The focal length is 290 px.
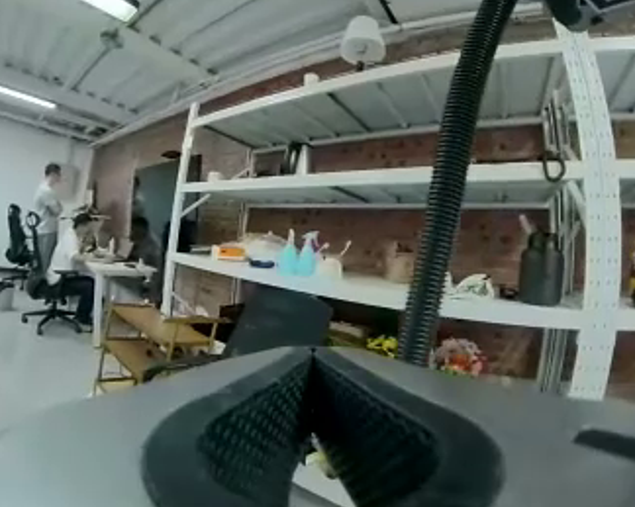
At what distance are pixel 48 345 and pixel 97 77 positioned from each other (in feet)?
10.28

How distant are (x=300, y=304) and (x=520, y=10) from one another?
1.90 meters

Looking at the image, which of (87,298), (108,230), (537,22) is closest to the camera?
(537,22)

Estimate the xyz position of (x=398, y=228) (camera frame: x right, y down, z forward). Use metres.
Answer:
(0.464, -0.139, 1.662)

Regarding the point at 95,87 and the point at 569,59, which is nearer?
the point at 569,59

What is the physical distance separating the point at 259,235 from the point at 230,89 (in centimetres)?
171.1

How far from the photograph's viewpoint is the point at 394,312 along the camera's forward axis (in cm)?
162.2

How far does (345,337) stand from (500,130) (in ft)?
4.48

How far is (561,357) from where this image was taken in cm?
115.8

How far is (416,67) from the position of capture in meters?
0.95

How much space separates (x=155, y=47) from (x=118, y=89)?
1463 millimetres

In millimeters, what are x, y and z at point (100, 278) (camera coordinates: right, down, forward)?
(-1950, 294, 2354)

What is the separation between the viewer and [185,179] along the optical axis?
5.672ft

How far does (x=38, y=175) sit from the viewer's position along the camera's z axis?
3806 millimetres

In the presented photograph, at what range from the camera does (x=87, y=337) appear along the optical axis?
100.30 inches

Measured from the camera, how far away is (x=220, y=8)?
1.78 m

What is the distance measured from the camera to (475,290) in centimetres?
93.0

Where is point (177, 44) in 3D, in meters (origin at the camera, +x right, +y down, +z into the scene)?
(-1.361, -1.978, 2.227)

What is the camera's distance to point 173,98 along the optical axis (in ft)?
9.71

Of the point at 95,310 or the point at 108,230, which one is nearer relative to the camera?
the point at 95,310

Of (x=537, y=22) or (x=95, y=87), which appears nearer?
(x=537, y=22)

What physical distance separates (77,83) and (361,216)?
13.547ft

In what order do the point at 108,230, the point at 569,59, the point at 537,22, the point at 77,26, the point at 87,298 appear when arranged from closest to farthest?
1. the point at 569,59
2. the point at 537,22
3. the point at 77,26
4. the point at 87,298
5. the point at 108,230
